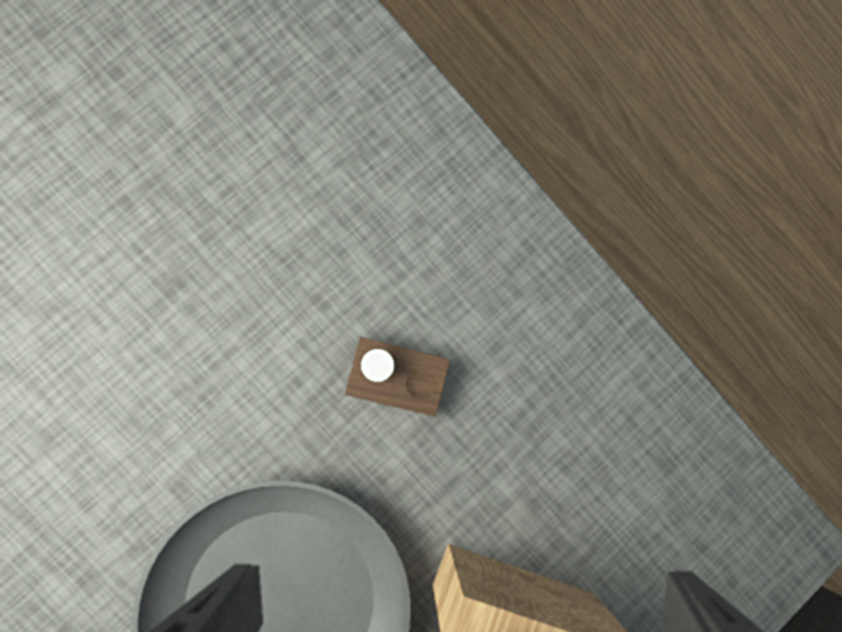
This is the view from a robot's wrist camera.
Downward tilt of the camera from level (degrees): 85
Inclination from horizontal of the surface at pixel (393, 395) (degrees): 0
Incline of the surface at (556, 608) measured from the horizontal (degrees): 90
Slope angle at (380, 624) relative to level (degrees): 30
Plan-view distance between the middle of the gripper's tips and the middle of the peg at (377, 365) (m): 0.07
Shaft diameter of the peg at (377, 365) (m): 0.02
